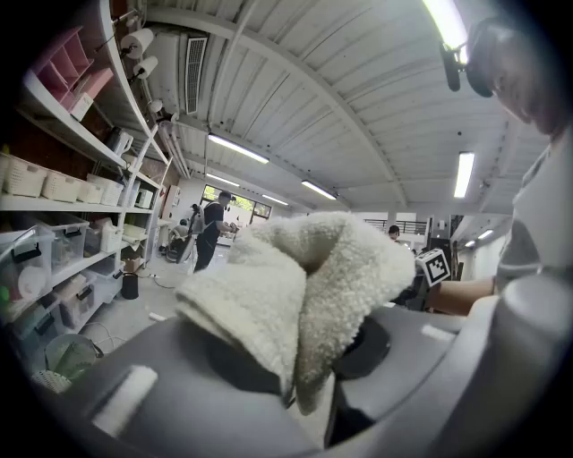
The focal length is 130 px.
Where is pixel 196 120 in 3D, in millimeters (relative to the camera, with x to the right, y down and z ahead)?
(-1805, -2077, 1880)

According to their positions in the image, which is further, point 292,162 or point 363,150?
point 292,162

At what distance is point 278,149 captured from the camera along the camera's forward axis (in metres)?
2.66

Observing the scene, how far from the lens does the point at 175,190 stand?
12.557ft

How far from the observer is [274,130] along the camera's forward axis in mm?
2074

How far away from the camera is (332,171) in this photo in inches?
118.51

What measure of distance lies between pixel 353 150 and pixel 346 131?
1.542 feet

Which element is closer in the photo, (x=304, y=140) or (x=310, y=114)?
(x=310, y=114)

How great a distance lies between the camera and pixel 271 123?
6.325 ft

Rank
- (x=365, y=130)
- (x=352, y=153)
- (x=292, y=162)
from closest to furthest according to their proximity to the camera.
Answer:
1. (x=365, y=130)
2. (x=352, y=153)
3. (x=292, y=162)

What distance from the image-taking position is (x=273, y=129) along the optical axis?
205.8 centimetres

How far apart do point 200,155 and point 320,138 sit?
11.716 ft

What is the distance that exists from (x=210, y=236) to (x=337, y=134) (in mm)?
2468

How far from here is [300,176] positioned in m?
3.35

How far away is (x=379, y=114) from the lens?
4.008ft

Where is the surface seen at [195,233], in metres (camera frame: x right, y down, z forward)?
(-1.279, 0.085, 1.613)

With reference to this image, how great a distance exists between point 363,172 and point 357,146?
2.826ft
